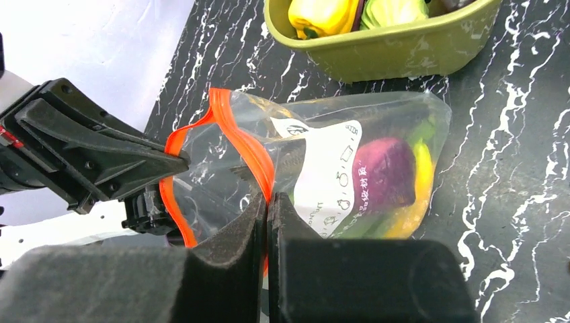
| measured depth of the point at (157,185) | 19in |
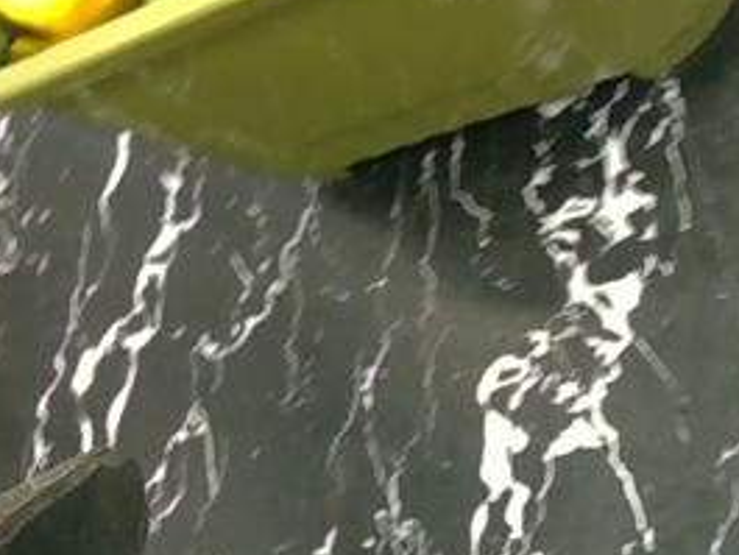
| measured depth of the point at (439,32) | 14in |
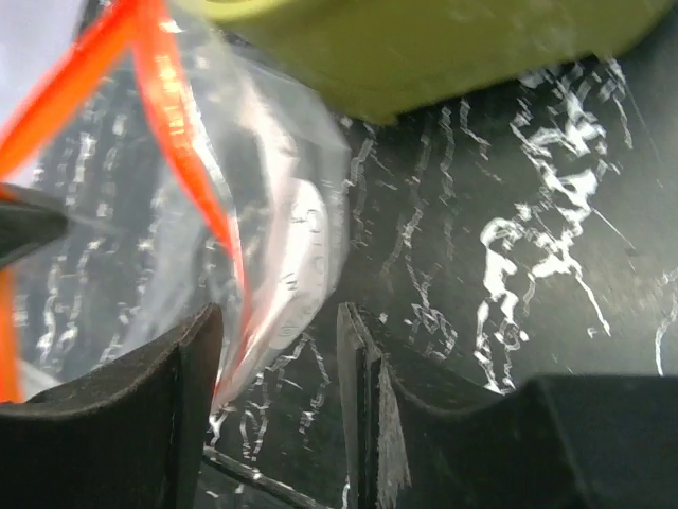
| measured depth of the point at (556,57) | 11in |
